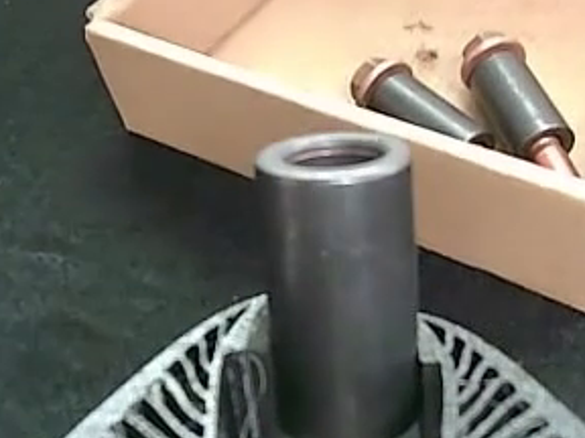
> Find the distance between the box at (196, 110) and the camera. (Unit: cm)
27 centimeters.
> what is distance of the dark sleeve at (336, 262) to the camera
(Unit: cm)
11 centimeters.
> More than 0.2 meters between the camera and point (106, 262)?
Yes.
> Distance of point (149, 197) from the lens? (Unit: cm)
29 centimeters.
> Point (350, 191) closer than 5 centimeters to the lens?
No.
